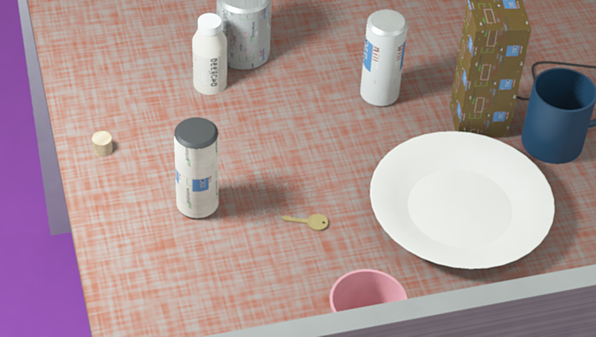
measured depth of the box located at (489,67):
1.76m.
measured depth of point (31,294):
2.46m.
measured depth of the can located at (197,167):
1.67m.
measured depth of the bottle located at (209,55):
1.84m.
measured depth of point (583,244):
1.73m.
measured depth of the key located at (311,221):
1.74m.
est. distance the key located at (311,221) to the can located at (197,167):
0.17m.
